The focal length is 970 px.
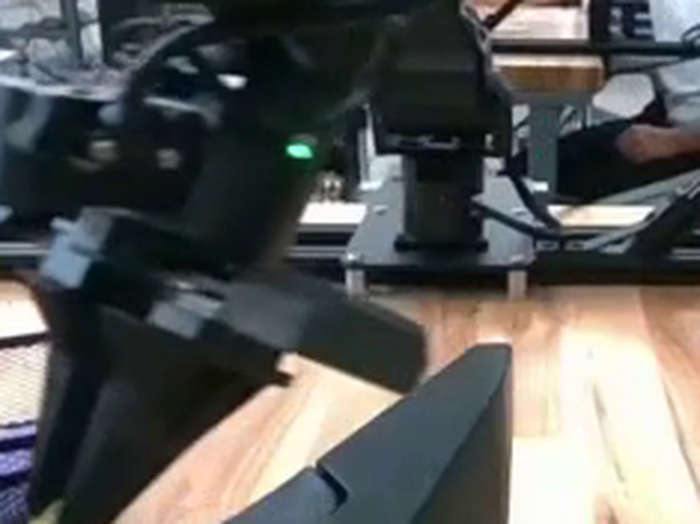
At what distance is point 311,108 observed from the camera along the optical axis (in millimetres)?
300

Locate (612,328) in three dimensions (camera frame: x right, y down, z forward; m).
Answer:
(0.160, 0.042, 0.577)

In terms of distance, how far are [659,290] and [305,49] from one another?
415 mm

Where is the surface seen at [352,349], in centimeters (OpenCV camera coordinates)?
(0.3, 2.7, 31.4)

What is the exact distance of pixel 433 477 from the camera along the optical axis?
73 millimetres

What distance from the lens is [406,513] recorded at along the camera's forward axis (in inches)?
2.69

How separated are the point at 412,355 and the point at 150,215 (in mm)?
91

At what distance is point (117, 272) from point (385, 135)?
14.14 inches

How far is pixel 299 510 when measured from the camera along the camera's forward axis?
0.070 metres

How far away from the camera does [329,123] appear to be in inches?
12.06

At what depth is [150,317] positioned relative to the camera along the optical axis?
0.312m

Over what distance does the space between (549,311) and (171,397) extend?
0.340 metres

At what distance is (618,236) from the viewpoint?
644 mm

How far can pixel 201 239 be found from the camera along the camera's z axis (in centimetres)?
31.9

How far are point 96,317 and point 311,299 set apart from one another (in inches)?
2.48

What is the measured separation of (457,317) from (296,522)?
21.44 inches

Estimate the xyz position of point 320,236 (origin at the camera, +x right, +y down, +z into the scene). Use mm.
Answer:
(-17, -19, 722)

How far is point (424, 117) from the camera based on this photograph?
2.043 ft
